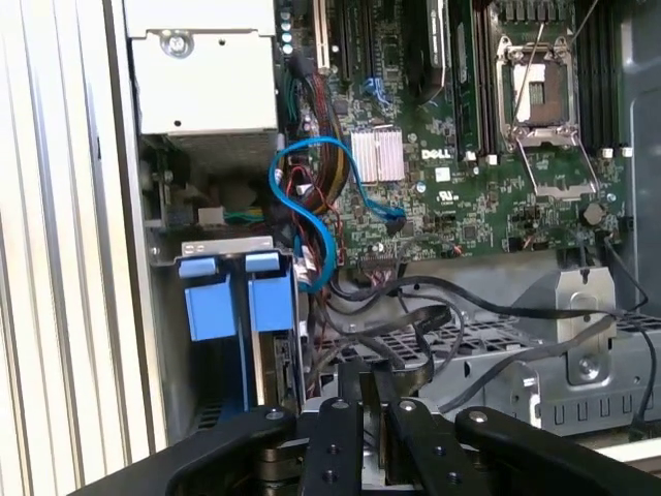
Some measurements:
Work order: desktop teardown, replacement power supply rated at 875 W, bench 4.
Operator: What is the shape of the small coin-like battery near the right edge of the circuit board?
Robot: Round
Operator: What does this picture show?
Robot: A black gripper reaches into an open Dell computer case containing a circuit board, cables and metal brackets.
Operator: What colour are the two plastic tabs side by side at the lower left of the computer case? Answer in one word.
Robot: Blue
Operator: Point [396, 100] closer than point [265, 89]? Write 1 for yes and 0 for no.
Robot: 0
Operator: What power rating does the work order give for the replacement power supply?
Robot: 875 W
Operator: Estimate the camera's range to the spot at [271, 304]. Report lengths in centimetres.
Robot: The depth is 20cm.
